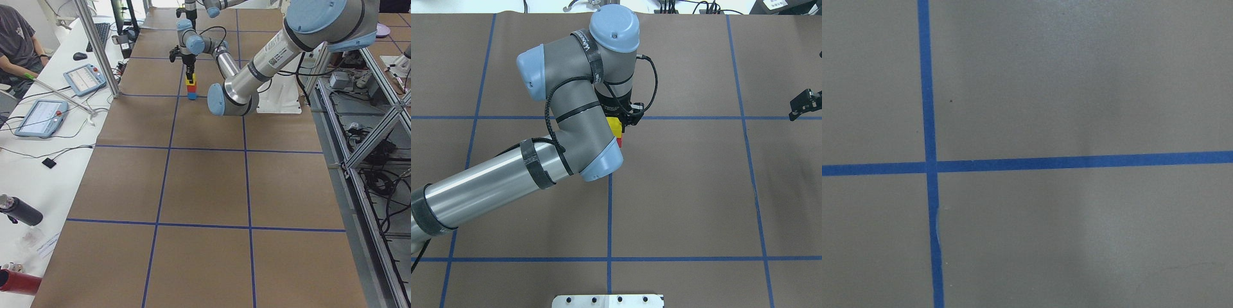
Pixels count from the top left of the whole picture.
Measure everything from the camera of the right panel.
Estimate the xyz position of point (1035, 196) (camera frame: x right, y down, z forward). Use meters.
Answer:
(0.007, 0.040, 0.272)

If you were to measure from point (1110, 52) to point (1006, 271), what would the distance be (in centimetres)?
22.2

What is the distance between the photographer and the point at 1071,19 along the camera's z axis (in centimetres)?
26.1

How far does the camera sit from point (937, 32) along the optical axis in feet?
0.89

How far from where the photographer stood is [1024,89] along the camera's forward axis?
26.8 cm

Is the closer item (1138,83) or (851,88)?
(1138,83)

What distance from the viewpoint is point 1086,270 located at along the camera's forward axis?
0.890 feet

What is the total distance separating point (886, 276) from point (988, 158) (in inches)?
6.13

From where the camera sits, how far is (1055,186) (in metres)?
0.27

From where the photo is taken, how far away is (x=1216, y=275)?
0.862ft

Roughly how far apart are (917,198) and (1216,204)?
27.2 cm

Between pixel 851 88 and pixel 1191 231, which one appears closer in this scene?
pixel 1191 231

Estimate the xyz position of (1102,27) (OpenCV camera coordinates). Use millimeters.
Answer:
(65, -110, 258)

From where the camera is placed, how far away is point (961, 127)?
27.6 centimetres

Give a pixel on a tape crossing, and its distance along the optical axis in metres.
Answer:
(930,168), 0.281 metres

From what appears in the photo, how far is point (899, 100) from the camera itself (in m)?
0.28

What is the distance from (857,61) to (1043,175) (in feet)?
0.68

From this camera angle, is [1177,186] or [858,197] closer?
[1177,186]
